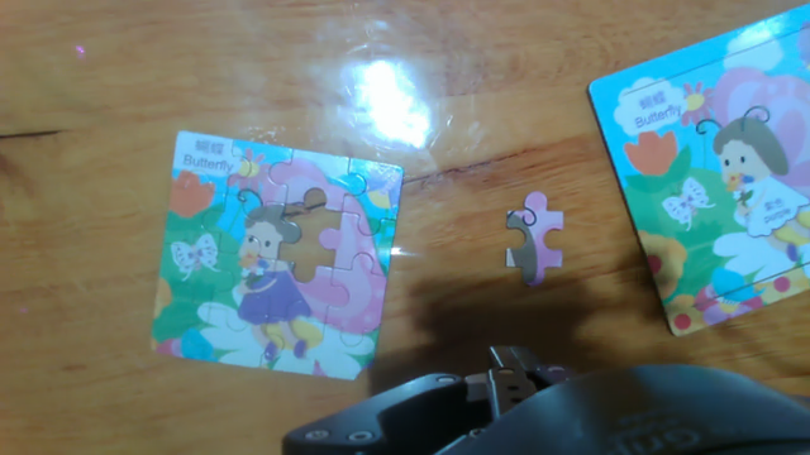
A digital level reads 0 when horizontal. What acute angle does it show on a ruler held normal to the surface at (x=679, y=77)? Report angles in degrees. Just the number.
90
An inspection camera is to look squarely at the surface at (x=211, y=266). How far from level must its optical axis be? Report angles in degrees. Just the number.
89
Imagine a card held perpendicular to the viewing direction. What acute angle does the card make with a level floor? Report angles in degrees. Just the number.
3
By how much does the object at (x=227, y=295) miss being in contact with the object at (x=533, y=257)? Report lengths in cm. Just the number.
5.9
